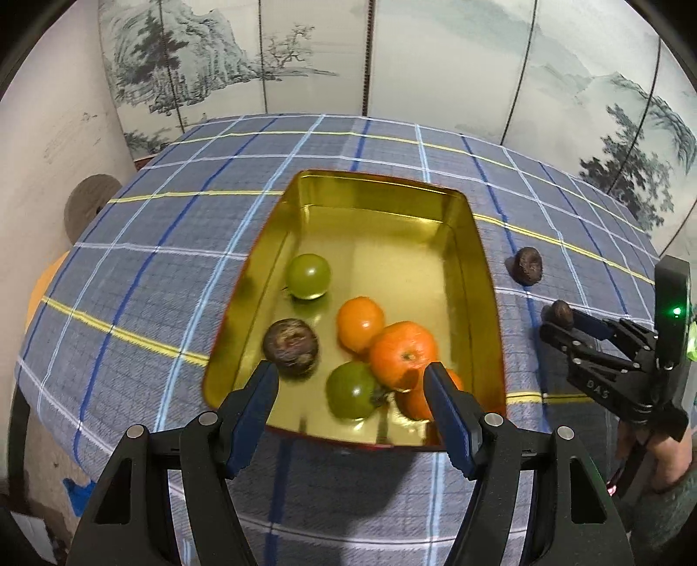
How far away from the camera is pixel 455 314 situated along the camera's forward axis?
0.217 metres

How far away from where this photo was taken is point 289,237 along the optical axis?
257mm

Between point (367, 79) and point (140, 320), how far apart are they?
2.889 ft

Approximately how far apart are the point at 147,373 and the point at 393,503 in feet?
0.702

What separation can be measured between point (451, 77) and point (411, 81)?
13.1 centimetres

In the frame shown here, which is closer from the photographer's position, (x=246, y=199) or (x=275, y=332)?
(x=275, y=332)

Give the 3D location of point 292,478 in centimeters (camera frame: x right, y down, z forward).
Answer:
(-3.7, 12.0, 14.1)

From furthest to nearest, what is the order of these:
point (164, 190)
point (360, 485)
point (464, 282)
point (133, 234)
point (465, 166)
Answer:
1. point (465, 166)
2. point (164, 190)
3. point (133, 234)
4. point (464, 282)
5. point (360, 485)

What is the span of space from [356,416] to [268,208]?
24.6 centimetres

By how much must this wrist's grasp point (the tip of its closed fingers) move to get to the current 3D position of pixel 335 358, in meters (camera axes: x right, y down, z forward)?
(-0.010, 0.012, 0.061)

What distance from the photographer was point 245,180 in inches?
12.95

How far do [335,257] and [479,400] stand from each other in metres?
0.174

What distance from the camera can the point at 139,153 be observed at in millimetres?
1075

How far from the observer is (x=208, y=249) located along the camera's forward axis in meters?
0.252

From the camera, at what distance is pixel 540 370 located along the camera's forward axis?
0.607 ft

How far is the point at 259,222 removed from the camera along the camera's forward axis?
276 mm

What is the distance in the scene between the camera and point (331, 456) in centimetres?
15.2

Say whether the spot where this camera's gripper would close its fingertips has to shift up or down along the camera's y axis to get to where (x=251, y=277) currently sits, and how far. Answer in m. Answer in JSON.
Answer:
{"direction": "up", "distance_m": 0.047}

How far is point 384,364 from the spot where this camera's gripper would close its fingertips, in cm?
2.2

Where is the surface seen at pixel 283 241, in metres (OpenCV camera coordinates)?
(-0.063, -0.051, 0.248)

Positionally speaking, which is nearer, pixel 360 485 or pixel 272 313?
pixel 360 485

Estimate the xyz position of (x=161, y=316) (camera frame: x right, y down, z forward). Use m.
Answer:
(-0.174, 0.021, 0.204)

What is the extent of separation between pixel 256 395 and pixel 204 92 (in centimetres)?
137.4

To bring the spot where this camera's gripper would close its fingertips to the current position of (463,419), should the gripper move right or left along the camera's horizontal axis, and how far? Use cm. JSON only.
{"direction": "right", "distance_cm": 3.7}

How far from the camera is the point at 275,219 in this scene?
0.705ft

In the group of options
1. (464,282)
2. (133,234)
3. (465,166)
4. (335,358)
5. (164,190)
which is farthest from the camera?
(465,166)
